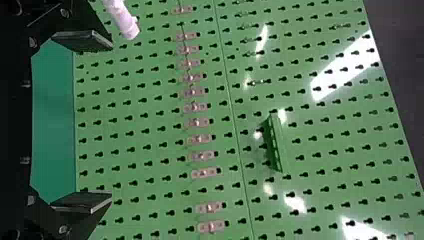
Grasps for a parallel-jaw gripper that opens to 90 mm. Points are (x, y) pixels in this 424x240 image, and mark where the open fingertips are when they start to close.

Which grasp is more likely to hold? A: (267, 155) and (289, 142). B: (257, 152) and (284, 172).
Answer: A

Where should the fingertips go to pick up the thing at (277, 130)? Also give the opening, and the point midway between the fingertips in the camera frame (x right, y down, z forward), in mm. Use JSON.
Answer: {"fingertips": [[265, 142], [288, 138]], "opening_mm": 66, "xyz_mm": [177, 51, 599]}

